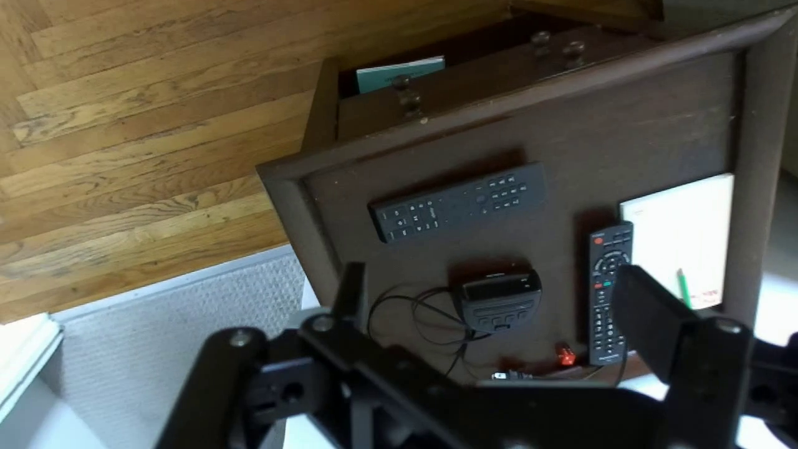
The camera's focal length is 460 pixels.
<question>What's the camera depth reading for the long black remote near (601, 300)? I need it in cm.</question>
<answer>54.8 cm</answer>
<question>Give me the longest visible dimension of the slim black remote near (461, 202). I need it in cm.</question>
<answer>17.5 cm</answer>
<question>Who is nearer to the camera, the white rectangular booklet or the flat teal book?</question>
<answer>the white rectangular booklet</answer>
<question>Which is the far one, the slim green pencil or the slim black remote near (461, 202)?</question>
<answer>the slim green pencil</answer>
